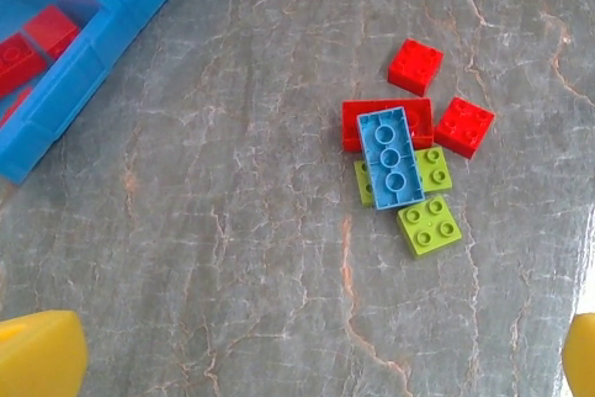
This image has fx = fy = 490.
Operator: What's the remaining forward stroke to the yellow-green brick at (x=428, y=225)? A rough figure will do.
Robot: About 20 centimetres, forward only.
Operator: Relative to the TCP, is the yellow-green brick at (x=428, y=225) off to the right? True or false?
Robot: True.
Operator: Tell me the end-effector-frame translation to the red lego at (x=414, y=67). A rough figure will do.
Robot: Using the gripper's own axes, the move from the fingertips to the red lego at (x=414, y=67) is 7 centimetres right, 3 centimetres down and 29 centimetres forward.
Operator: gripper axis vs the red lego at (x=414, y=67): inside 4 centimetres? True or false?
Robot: False.
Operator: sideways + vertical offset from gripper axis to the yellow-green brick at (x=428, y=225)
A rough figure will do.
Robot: It's 7 centimetres right and 11 centimetres down in the gripper's frame.
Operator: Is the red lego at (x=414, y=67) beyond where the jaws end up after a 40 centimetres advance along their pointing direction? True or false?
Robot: False.
